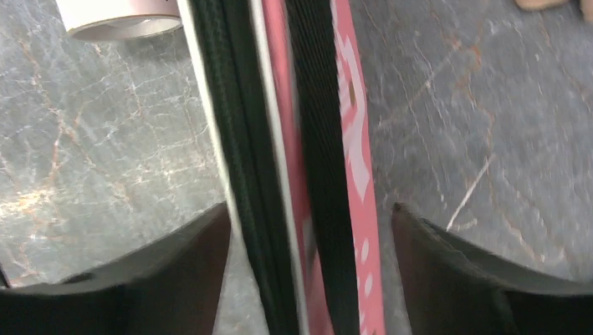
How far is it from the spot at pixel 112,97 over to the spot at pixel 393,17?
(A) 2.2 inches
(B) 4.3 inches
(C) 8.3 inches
C

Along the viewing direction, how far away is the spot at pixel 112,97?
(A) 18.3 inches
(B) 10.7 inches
B

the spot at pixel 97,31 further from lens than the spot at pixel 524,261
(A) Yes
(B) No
B

